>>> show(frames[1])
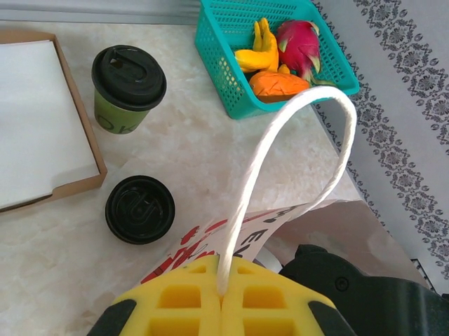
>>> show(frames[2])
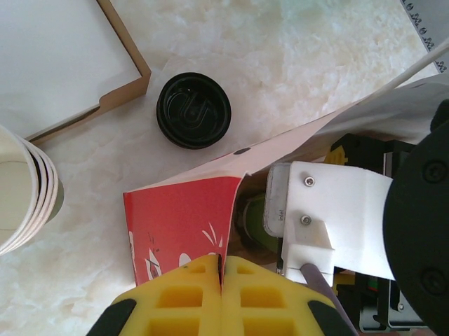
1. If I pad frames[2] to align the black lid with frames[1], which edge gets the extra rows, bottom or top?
Top.
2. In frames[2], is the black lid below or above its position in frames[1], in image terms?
Above.
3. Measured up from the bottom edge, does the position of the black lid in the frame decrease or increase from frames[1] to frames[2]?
Increase.
